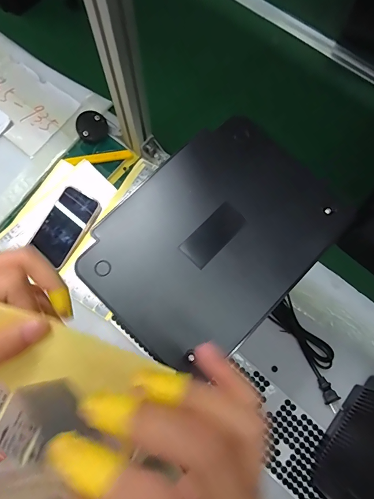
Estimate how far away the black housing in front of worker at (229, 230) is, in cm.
27.5
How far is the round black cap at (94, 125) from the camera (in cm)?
68.3
